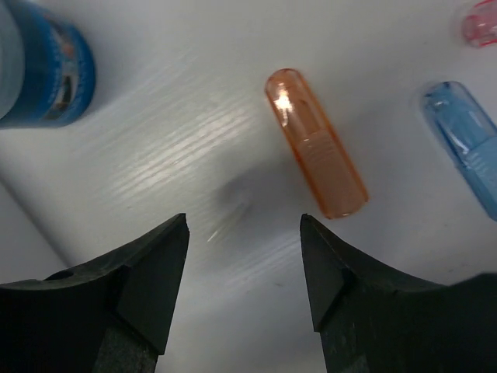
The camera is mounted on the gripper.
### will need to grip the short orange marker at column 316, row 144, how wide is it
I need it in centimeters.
2.4 centimeters

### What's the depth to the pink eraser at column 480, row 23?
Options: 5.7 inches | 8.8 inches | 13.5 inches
5.7 inches

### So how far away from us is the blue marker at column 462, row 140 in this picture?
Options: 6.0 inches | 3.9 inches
6.0 inches

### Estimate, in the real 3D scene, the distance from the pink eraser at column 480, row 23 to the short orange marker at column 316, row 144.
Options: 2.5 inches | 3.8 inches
3.8 inches

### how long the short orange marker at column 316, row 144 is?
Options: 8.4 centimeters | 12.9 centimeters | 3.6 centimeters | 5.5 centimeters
8.4 centimeters

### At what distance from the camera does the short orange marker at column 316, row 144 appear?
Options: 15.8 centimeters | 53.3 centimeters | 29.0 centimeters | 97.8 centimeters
15.8 centimeters

